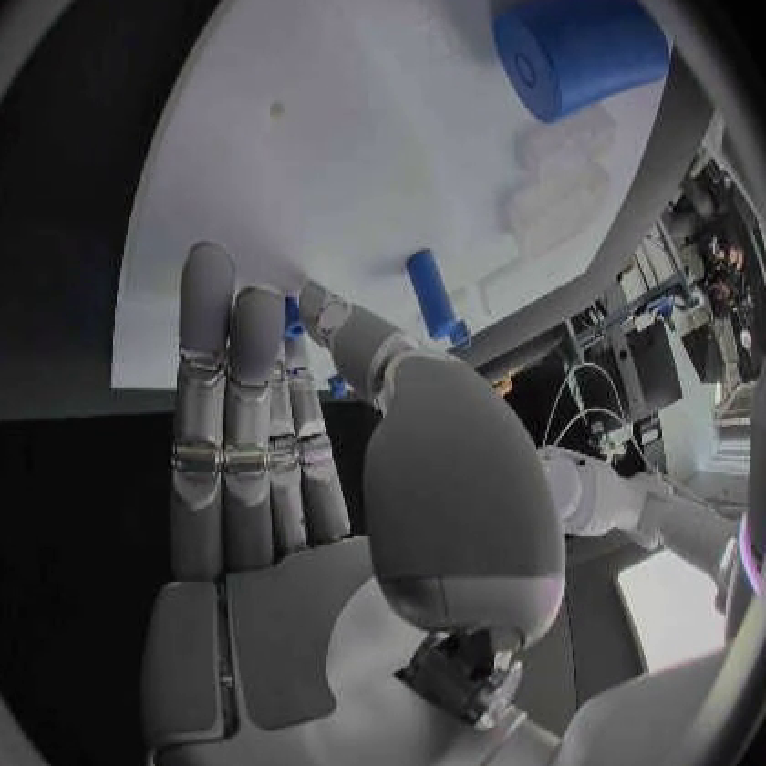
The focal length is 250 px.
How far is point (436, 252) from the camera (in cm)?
13.5
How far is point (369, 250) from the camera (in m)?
0.12
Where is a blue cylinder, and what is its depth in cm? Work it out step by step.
Location: (434, 303)
Endpoints: (417, 252), (446, 337)
Size in pixels = sqrt((446 - 417)**2 + (337 - 252)**2) = 90 px
Physical size ~ 4.0 cm
Distance = focal length * physical size / size in pixels = 250 * 4.0 / 90 = 11.1 cm
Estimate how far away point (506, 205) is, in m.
0.11
